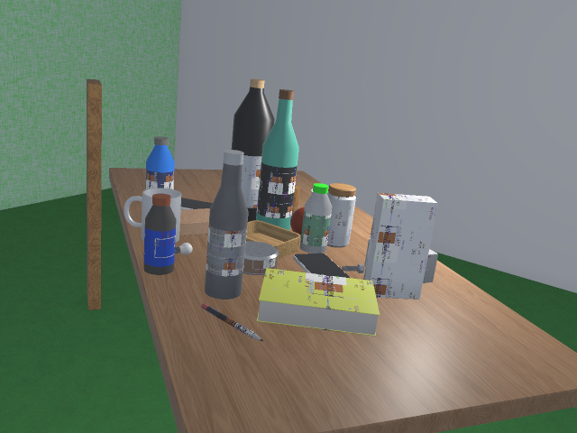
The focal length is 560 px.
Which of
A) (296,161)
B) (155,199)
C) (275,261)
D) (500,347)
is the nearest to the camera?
(500,347)

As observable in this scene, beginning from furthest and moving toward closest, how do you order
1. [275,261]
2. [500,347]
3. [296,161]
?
[296,161] > [275,261] > [500,347]

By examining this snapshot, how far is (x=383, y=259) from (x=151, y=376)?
1529 mm

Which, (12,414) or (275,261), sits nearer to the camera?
(275,261)

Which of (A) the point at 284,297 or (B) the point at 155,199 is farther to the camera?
(B) the point at 155,199

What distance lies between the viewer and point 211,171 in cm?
166.9

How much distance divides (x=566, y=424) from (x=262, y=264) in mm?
1786

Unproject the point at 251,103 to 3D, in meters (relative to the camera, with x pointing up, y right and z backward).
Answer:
(0.238, -0.079, -1.179)

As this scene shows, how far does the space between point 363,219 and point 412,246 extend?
1.460 ft

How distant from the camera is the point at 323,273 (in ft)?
3.30

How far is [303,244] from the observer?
1125 mm

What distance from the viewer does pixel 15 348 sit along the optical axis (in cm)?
226.2

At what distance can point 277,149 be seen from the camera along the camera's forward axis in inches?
44.72

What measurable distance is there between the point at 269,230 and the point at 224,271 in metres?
0.31

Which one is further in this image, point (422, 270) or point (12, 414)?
point (12, 414)

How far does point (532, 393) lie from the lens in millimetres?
726

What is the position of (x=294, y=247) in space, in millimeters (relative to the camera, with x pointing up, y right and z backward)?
(-61, 12, -1107)

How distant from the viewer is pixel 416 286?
95.6 centimetres

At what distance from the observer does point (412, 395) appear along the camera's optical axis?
0.69 metres

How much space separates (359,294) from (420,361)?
14.6 cm

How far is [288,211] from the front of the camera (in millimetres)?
1189

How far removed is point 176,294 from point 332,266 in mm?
304

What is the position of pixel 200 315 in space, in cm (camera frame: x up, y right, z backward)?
(-14.6, -13.0, -83.1)
